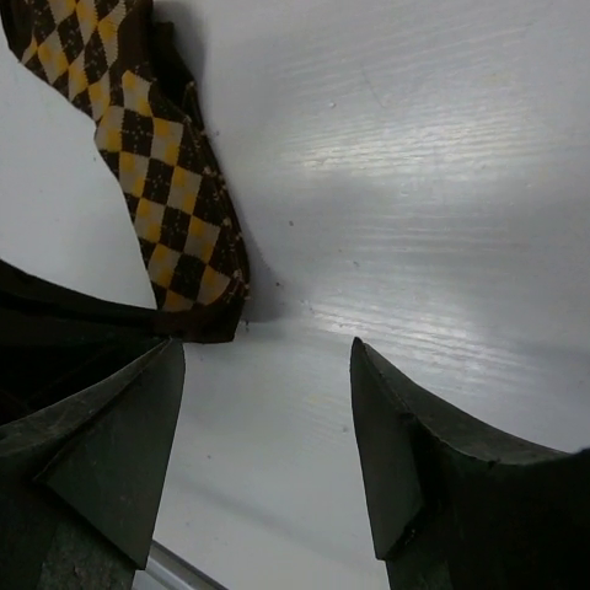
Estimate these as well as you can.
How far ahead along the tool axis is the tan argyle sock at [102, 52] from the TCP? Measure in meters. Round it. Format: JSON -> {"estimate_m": 0.21}
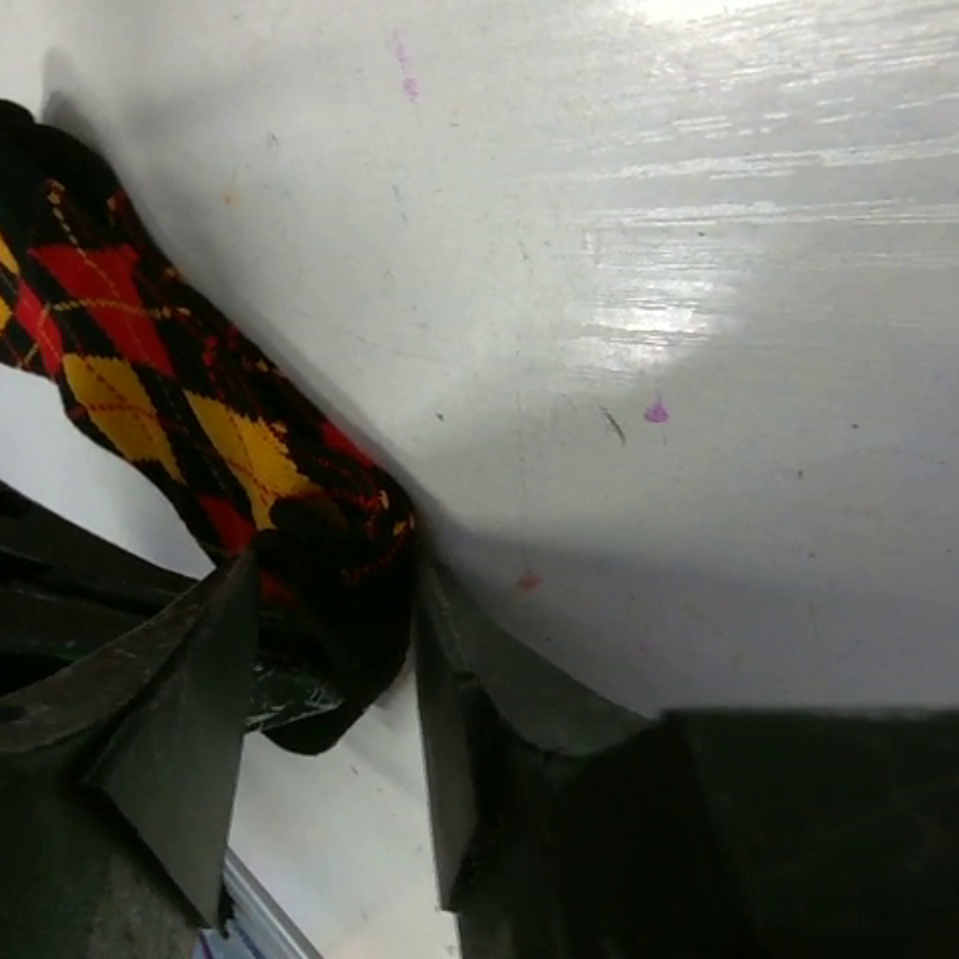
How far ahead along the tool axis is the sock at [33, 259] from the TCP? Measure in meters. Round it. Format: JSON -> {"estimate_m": 0.07}
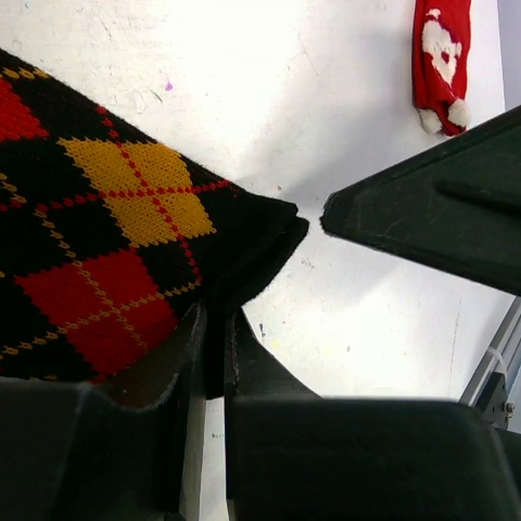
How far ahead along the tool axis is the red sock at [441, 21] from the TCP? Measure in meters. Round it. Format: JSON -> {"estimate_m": 0.23}
